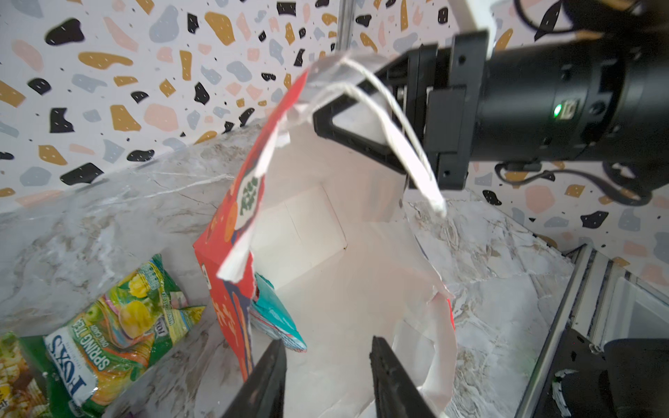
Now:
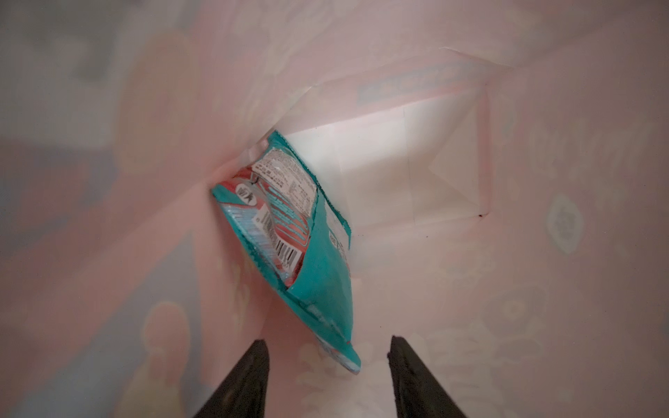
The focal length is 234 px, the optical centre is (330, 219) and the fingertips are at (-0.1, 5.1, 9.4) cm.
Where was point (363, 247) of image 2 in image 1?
[288, 290]
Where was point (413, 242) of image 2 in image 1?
[313, 276]
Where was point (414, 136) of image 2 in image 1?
[295, 215]
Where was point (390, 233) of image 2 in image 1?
[299, 275]
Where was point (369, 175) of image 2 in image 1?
[276, 244]
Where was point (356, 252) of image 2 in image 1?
[285, 294]
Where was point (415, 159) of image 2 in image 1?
[297, 223]
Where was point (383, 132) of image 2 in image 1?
[278, 219]
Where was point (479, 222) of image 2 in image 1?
[345, 253]
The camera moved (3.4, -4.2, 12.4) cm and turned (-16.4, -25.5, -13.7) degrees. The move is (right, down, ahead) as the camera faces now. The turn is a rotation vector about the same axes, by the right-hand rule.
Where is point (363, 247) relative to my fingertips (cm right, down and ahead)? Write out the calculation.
Same point in image 1: (288, 290)
Lens distortion: small, but non-square pixels can throw off triangulation
Depth by eye ≈ 25.9 cm
Right of the camera ≈ 3.7 cm
Down from the camera ≈ 2.9 cm
From the fingertips = (right, down, depth) − fingertips = (3.7, 2.9, 25.9) − (-0.1, 5.1, 9.4) = (3.8, -2.2, 16.5) cm
If I closed now, would that point be between the fingertips? no
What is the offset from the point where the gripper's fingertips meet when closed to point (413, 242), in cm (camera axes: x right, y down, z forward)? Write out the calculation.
Same point in image 1: (313, 276)
Lens distortion: small, but non-square pixels can throw off triangulation
Depth by eye ≈ 25.1 cm
Right of the camera ≈ 8.9 cm
Down from the camera ≈ 2.3 cm
From the fingertips = (right, down, depth) − fingertips = (8.9, 2.3, 25.1) − (-0.1, 5.1, 9.4) = (9.0, -2.8, 15.7) cm
If I closed now, would that point be between the fingertips? no
